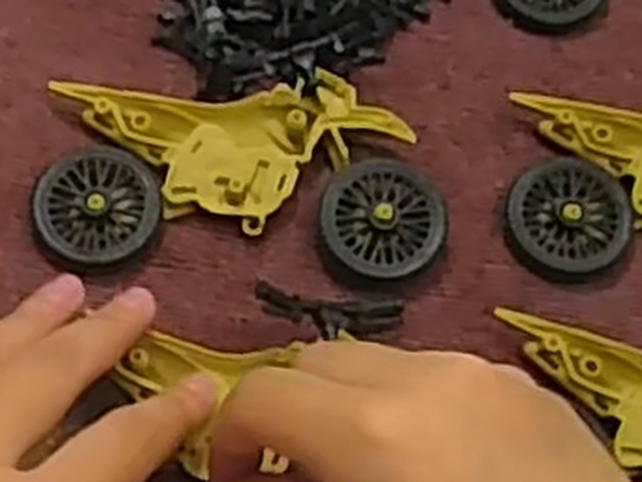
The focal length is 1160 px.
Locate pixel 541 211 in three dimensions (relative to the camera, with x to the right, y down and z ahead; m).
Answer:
(0.065, -0.009, 0.355)

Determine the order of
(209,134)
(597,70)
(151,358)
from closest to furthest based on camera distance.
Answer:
(151,358), (209,134), (597,70)

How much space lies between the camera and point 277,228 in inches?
13.46

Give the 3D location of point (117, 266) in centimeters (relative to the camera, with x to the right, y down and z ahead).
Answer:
(-5.8, 0.7, 32.9)

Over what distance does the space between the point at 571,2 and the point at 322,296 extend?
136mm

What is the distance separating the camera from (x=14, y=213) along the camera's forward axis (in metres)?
0.337

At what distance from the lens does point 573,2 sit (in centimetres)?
39.1

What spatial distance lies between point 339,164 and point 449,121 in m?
0.042

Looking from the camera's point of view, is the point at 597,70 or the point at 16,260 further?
the point at 597,70

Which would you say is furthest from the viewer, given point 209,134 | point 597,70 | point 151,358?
point 597,70

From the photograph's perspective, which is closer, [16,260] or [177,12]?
[16,260]

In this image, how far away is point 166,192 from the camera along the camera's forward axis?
33.8 centimetres

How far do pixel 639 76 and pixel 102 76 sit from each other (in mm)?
172

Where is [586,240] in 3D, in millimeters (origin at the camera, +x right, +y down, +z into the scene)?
(78, 0, 352)

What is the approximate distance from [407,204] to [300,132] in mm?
39

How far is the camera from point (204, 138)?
0.346m

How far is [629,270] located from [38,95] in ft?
0.612

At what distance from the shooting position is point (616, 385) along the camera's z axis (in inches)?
13.05

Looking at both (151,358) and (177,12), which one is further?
(177,12)

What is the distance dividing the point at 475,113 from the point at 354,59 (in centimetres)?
4.2

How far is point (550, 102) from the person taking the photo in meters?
0.368

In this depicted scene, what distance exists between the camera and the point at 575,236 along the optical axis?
1.154 ft

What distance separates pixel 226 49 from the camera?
1.195 feet
